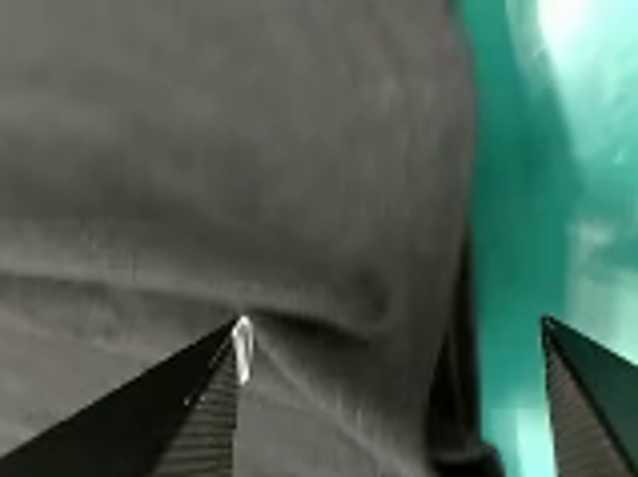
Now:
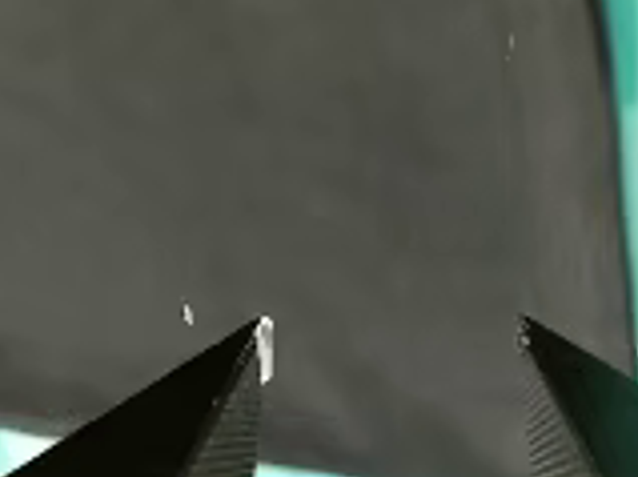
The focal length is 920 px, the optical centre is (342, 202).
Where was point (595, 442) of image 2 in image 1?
on the gripper
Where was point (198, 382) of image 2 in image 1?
on the gripper
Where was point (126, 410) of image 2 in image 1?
on the gripper
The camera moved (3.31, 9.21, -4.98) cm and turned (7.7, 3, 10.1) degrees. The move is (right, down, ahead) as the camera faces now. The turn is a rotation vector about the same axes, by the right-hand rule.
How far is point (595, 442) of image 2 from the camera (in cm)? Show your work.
In image 1: it moves with the camera, so can't triangulate
Estimated depth ≈ 13.1 cm
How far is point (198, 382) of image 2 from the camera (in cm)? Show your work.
In image 1: it moves with the camera, so can't triangulate
Estimated depth ≈ 13.4 cm
